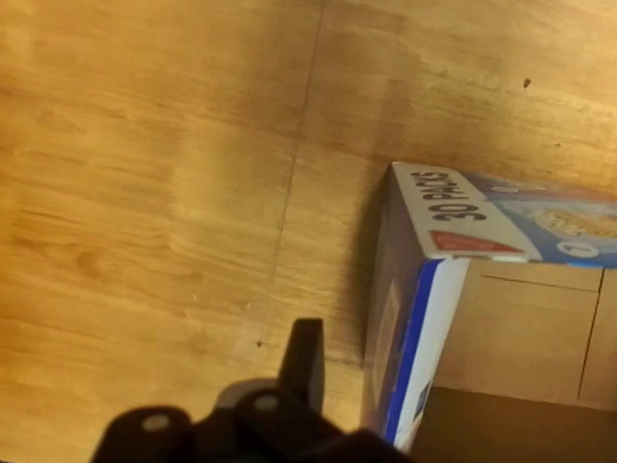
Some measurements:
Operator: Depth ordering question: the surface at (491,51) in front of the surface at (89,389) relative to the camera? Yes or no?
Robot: yes
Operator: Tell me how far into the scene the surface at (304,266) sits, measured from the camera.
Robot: approx. 44 cm
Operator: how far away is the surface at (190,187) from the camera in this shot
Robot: approx. 44 cm
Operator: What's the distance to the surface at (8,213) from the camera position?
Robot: approx. 46 cm
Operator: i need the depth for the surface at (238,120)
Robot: approx. 43 cm
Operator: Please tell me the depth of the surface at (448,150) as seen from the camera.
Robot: approx. 42 cm
